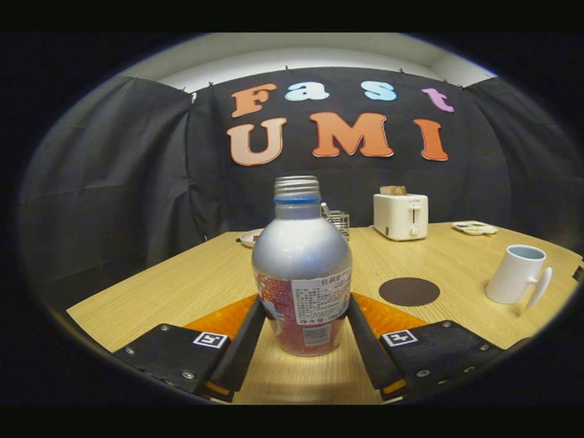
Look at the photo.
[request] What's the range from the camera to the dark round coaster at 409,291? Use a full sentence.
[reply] The depth of the dark round coaster at 409,291 is 0.254 metres.
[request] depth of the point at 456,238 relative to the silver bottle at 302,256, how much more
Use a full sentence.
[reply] Taking the silver bottle at 302,256 as the reference, the point at 456,238 is farther away by 0.359 metres.
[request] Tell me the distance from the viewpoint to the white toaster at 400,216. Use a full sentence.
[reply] In camera coordinates, the white toaster at 400,216 has a depth of 0.525 metres.
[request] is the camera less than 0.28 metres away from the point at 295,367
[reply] yes
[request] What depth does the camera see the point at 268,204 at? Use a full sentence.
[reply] In camera coordinates, the point at 268,204 has a depth of 1.055 metres.
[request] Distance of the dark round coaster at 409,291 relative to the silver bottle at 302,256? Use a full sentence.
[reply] The distance separating the silver bottle at 302,256 and the dark round coaster at 409,291 is roughly 0.256 metres.
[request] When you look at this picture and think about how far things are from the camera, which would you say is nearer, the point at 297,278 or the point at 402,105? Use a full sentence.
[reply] Looking at the point at 297,278 and the point at 402,105, what sits nearer the lens is the point at 297,278.
